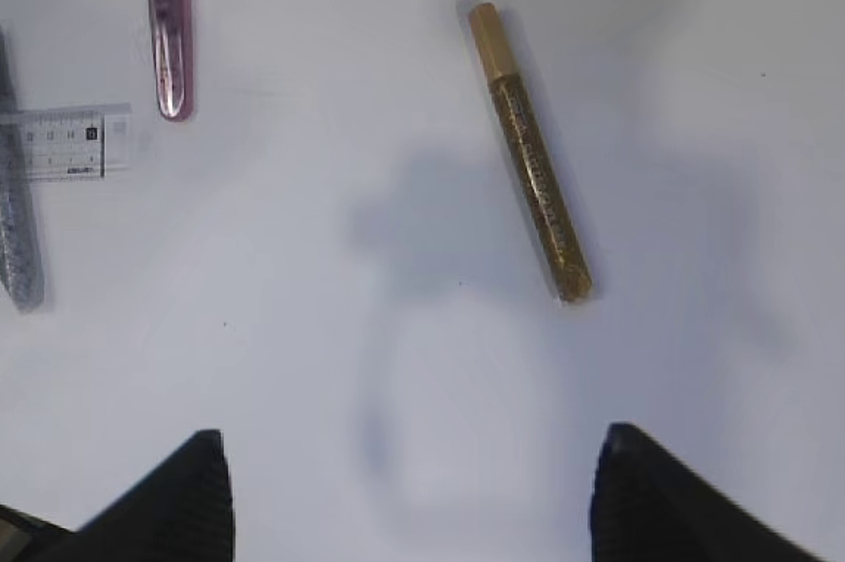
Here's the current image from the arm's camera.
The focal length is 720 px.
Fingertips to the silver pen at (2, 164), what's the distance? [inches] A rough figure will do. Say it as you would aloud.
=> eleven inches
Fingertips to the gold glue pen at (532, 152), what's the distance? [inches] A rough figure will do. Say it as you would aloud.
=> eight inches
